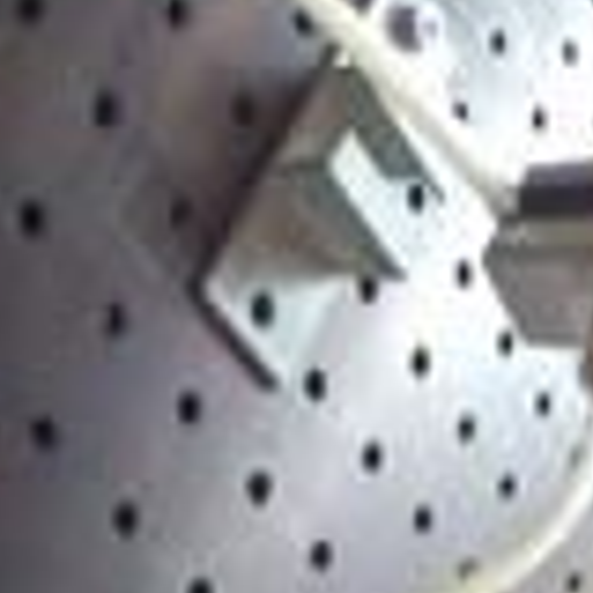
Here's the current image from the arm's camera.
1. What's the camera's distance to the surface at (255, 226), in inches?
7.4 inches from the camera.
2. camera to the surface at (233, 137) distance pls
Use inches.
That's 7.4 inches.
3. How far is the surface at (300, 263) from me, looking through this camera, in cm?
Roughly 19.4 centimeters.
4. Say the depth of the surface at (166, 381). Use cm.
About 18.1 centimeters.
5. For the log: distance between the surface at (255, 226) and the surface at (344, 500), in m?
roughly 0.063 meters
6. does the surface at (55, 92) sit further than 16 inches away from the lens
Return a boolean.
false
